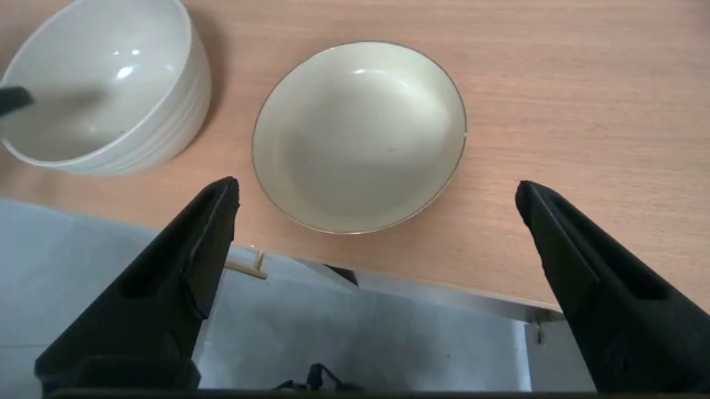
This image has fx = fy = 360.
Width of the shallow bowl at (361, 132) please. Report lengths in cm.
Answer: 14.3
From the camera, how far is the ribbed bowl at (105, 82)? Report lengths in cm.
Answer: 28.8
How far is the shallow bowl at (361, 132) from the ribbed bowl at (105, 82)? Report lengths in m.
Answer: 0.213
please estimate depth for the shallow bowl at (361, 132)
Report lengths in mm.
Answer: 254
